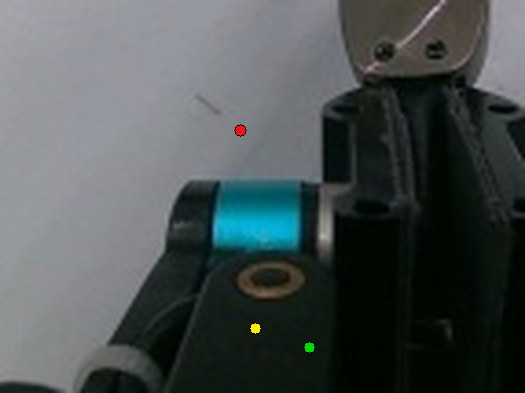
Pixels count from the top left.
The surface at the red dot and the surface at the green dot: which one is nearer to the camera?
The surface at the green dot.
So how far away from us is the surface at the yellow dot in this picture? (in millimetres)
68 millimeters.
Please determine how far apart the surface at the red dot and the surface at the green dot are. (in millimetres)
83 millimeters.
